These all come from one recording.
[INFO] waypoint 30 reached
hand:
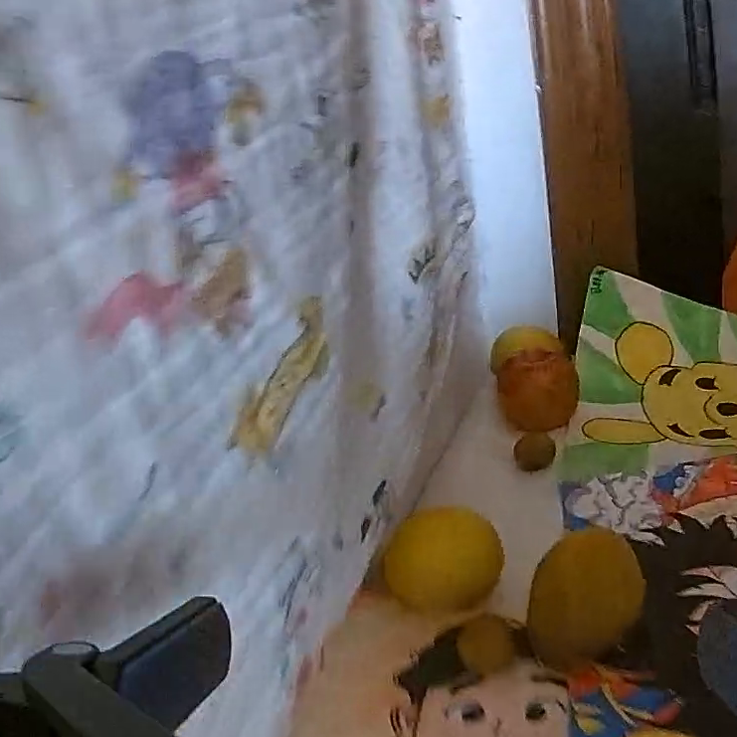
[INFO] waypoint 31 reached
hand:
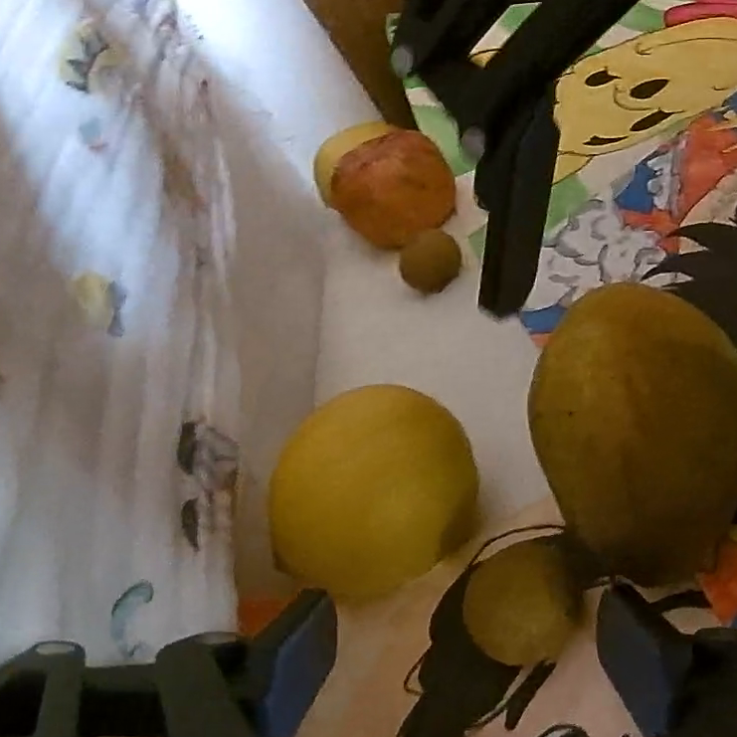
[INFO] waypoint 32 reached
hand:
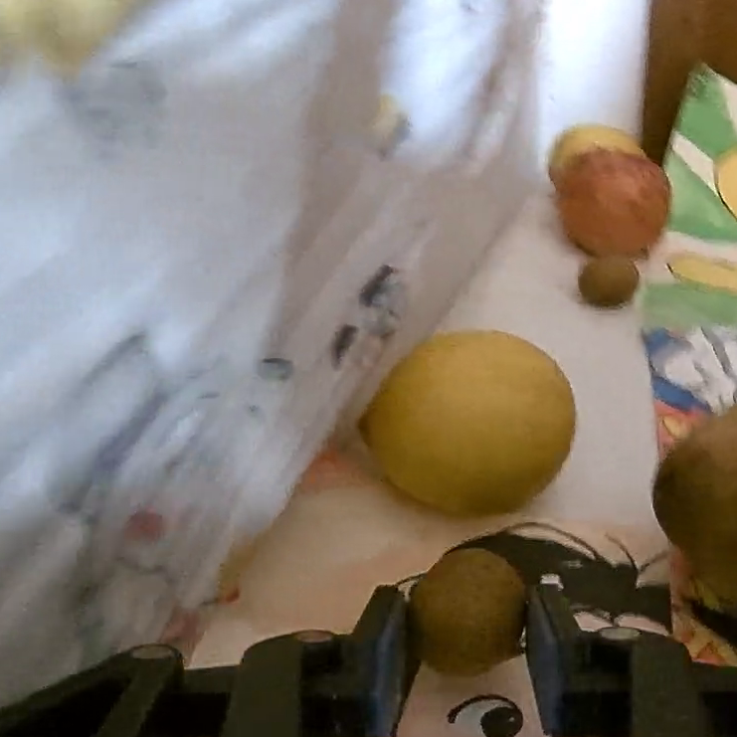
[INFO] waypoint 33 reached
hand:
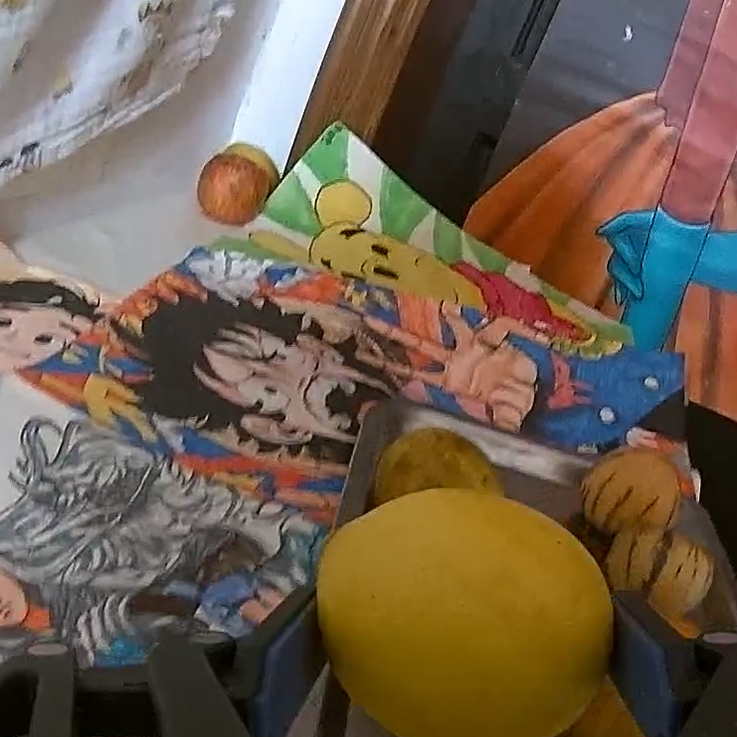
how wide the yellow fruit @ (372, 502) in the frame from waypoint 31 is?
62 millimeters
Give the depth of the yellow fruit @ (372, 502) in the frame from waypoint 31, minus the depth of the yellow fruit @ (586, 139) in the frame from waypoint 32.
-235 millimeters
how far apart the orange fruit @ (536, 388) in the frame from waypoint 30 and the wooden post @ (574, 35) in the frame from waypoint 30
298 millimeters
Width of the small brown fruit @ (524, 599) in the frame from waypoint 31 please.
27 millimeters
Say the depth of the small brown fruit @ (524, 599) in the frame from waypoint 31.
162 millimeters
